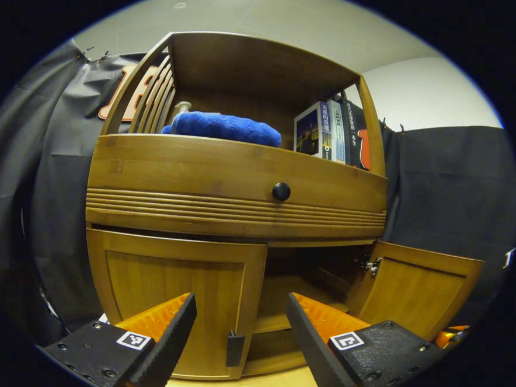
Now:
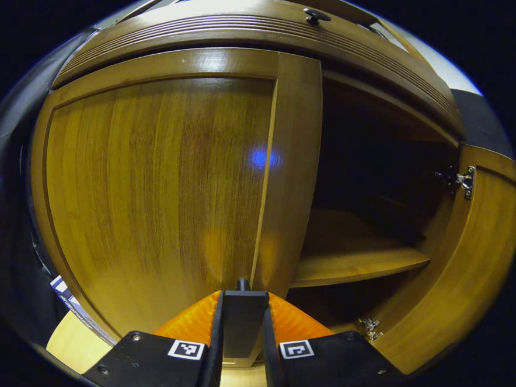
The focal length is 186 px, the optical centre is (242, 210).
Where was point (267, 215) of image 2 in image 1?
[241, 309]
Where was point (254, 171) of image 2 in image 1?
[236, 295]
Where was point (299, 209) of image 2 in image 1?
[253, 306]
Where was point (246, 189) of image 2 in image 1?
[233, 301]
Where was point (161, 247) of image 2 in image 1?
[195, 321]
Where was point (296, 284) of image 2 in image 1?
[256, 331]
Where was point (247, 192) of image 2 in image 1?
[233, 302]
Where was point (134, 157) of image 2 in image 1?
[185, 291]
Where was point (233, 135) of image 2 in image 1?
[227, 285]
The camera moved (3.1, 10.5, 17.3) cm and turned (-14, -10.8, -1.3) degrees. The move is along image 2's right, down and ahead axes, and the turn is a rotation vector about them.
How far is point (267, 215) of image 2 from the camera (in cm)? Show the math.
Match in image 1: (241, 309)
Lens distortion: too large to triangulate
Depth ≈ 11.2 cm
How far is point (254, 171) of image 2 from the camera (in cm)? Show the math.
Match in image 1: (236, 295)
Lens distortion: too large to triangulate
Depth ≈ 10.6 cm
